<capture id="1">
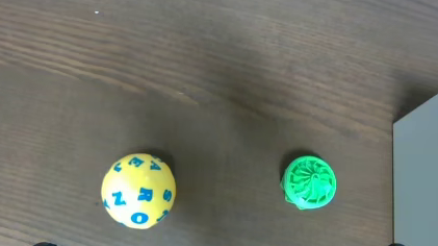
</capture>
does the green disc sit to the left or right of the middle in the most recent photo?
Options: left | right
right
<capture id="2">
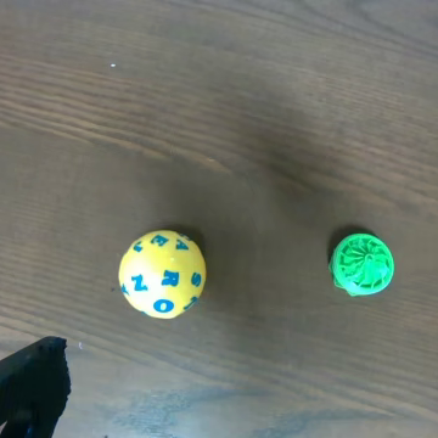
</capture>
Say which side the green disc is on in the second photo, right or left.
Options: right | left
right
